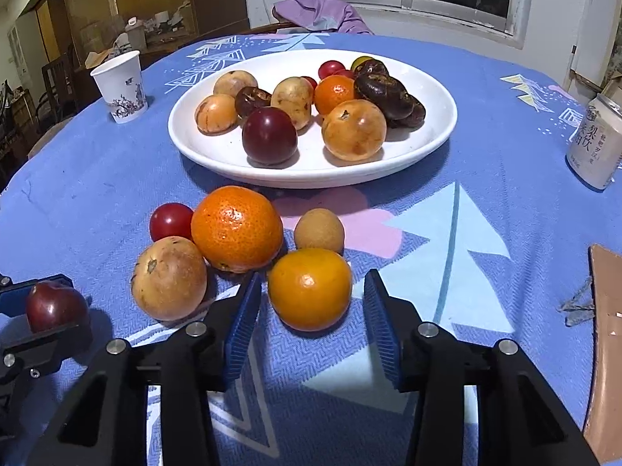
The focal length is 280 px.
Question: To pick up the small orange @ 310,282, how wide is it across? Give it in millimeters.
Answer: 36 millimeters

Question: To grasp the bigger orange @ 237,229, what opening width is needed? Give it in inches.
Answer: 1.7 inches

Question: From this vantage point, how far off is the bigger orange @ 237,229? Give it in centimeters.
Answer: 12.3 centimeters

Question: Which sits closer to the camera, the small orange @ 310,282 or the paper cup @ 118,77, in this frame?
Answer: The small orange

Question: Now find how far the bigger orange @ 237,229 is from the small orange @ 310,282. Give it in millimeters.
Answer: 41 millimeters

